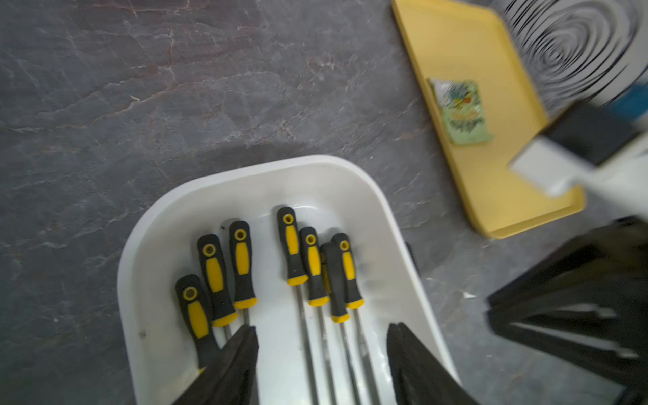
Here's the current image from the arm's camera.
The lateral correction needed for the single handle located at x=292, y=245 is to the left.
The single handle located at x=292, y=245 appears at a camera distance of 18.7 centimetres.
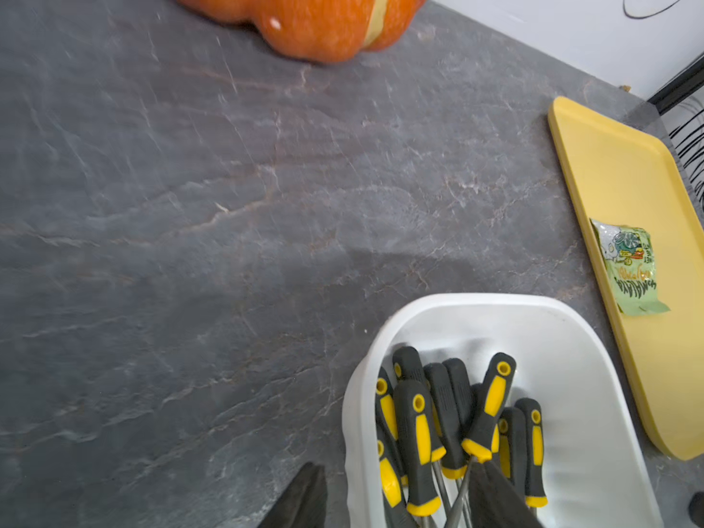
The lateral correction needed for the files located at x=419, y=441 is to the right.
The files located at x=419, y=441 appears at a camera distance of 16.8 centimetres.
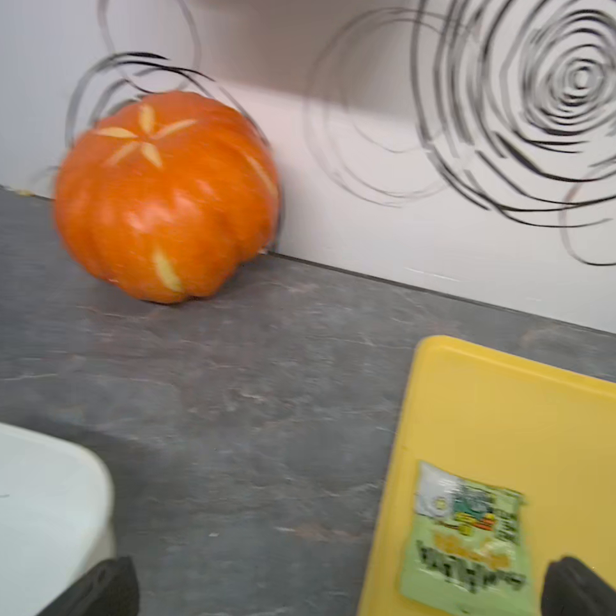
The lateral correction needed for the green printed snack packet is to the right.
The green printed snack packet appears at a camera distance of 30.7 centimetres.
